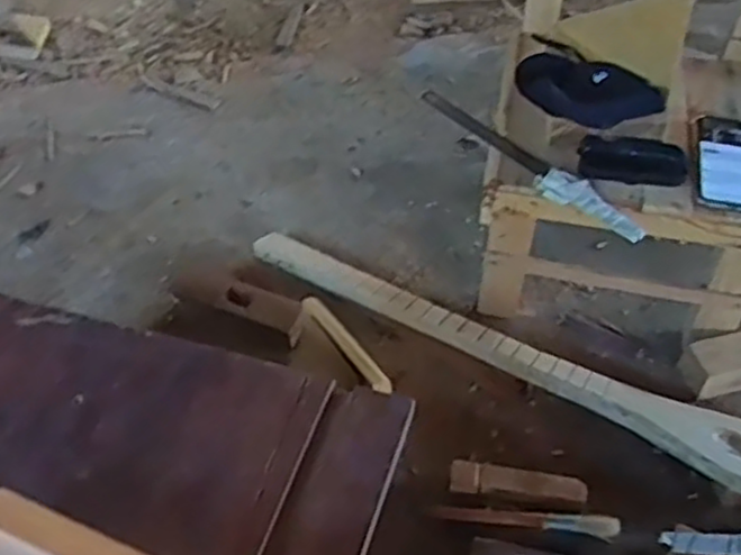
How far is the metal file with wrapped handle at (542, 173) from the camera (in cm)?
88.9
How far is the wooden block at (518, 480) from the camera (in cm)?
84.3
